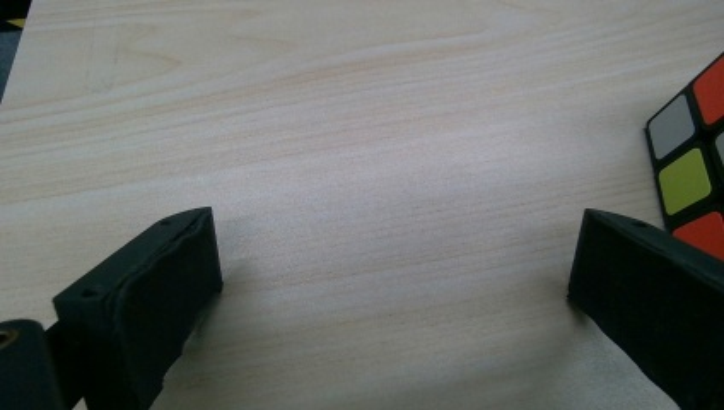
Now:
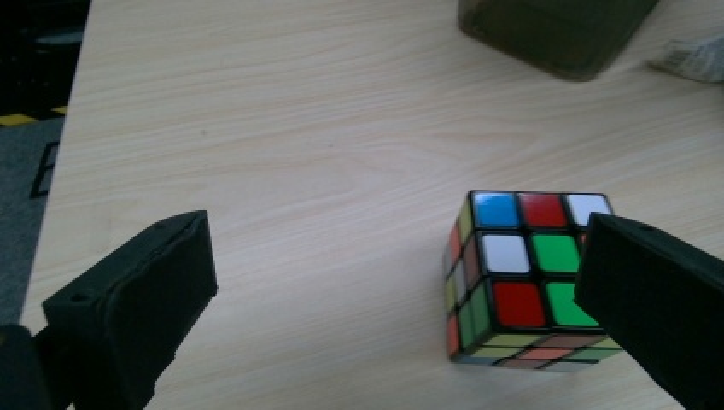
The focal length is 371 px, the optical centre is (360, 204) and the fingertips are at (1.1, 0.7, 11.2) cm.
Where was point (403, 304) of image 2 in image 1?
[584, 198]
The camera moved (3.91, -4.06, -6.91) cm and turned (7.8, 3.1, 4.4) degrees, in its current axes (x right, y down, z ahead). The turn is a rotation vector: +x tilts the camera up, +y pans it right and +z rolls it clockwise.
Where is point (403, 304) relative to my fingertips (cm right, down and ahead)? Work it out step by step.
In image 1: (584, 198)
Lens distortion: small
Without the rotation = (584, 198) rotated by (-7.8, -3.1, -4.4) degrees = (559, 232)
Parallax in x = 559 - 403 = 156 px
Pixels from centre = 559 - 360 = 199 px
Depth = (focal length * move right - pixels from centre * move ahead) / parallax = (371 * 3.91 - 199 * (-6.91)) / 156 = (1450.61 - (-1375.09)) / 156 = 2825.7 / 156 = 18.1 cm
Right of the camera = (x - centre x) * depth / focal length = (403 - 360) * 18.1 / 371 = 2.1 cm
Down from the camera = (y - centre y) * depth / focal length = (304 - 204) * 18.1 / 371 = 4.9 cm
Offset = (right, down, depth) - fingertips = (2.1, 4.9, 18.1) - (1.1, 0.7, 11.2) = (1.0, 4.2, 6.9) cm
If I closed now, would that point be between the fingertips? no
